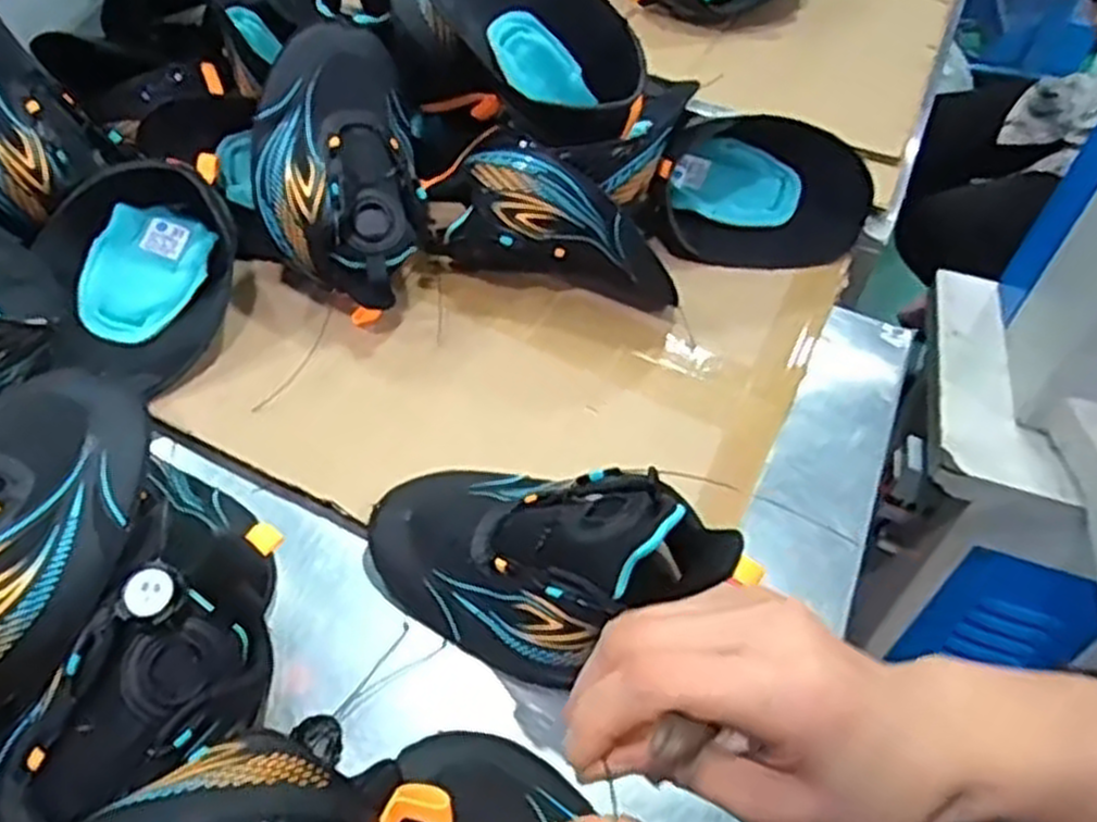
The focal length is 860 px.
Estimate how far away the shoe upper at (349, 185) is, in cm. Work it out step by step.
Edge pixels: (314, 23), (372, 311)
Actual size ≈ 21.2 cm
Size in pixels = √((372 − 314)² + (311 − 23)²) = 294 px
Depth = focal length × actual size ÷ size in pixels = 860 × 21.2 ÷ 294 = 62.0 cm
